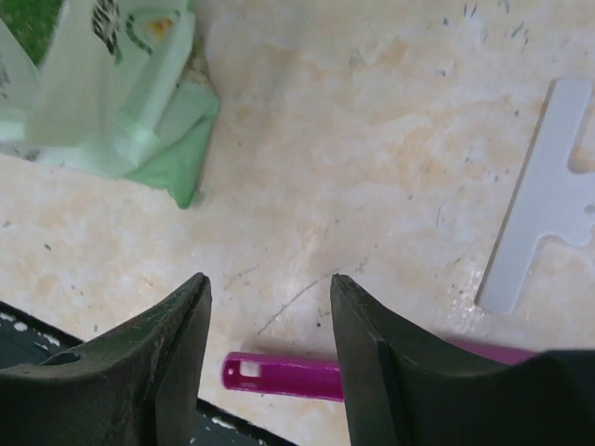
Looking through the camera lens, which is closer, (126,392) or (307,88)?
(126,392)

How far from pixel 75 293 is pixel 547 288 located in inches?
13.35

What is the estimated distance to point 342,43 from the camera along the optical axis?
28.1cm

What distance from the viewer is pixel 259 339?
28.5 cm

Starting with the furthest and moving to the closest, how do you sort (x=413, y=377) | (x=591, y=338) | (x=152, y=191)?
(x=152, y=191) > (x=591, y=338) > (x=413, y=377)

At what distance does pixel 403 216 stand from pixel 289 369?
127 millimetres

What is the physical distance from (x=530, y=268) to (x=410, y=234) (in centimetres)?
7.4

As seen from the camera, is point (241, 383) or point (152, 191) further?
point (152, 191)

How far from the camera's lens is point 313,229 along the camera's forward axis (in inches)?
11.06

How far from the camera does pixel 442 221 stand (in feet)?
0.870

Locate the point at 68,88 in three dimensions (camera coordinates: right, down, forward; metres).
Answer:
(-0.089, -0.052, 0.153)

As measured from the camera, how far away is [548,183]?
0.814ft

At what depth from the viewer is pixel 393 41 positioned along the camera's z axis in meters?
0.275

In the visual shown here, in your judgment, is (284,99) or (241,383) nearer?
(241,383)

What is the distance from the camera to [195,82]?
276 mm

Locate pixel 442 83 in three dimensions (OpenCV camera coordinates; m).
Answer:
(0.096, -0.092, 0.268)

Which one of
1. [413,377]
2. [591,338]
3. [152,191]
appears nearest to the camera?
[413,377]

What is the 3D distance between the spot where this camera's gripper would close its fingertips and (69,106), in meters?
0.107

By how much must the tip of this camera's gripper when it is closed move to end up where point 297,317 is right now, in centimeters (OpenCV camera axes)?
(0.9, 4.4, 13.2)

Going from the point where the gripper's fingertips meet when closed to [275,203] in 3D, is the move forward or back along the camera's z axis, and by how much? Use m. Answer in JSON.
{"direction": "forward", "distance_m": 0.138}

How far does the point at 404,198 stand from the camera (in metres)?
0.270

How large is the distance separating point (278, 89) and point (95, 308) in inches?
8.68

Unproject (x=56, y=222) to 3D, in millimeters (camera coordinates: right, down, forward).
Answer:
(-197, 0, 320)

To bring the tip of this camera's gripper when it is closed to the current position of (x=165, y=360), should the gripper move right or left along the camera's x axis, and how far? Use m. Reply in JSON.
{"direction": "left", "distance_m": 0.020}

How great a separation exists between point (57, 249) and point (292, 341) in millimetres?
206

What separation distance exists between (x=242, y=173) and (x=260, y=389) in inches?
5.92

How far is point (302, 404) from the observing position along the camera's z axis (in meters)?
0.278
